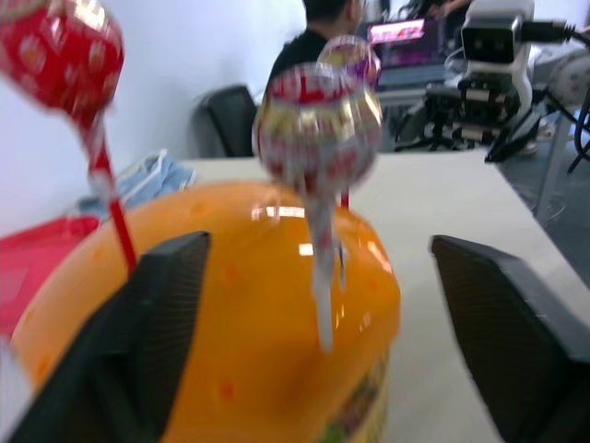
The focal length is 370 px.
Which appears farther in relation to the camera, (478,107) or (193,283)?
(478,107)

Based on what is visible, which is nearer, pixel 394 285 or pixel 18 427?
pixel 18 427

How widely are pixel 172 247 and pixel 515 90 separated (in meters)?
0.34

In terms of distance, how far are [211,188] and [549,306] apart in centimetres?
15.7

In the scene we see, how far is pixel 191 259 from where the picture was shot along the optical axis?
88 mm

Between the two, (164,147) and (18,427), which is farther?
(164,147)

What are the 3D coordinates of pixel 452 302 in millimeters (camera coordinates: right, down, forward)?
(40, 20, 92)

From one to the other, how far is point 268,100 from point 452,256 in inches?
2.49

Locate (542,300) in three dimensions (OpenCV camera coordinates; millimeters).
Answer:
(45, 14, 65)

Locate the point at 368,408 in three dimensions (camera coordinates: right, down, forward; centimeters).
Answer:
(3.2, 8.1, 15.8)

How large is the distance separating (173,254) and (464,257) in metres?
0.07

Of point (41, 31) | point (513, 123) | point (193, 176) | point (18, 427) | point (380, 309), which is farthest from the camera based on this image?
point (193, 176)

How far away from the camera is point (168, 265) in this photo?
0.246ft

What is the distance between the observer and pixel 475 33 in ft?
1.01

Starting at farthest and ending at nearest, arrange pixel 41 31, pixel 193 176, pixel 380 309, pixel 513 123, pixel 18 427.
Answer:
pixel 193 176 → pixel 513 123 → pixel 380 309 → pixel 41 31 → pixel 18 427

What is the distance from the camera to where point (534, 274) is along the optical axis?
0.234 feet

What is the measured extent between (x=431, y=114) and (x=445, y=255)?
326 mm

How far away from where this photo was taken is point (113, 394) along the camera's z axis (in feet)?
0.20

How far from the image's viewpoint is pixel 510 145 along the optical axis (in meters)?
0.32

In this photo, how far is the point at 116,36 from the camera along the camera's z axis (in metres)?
0.10

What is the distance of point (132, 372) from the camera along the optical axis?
0.06 meters

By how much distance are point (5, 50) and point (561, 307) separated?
0.13 meters

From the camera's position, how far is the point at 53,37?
0.08 meters
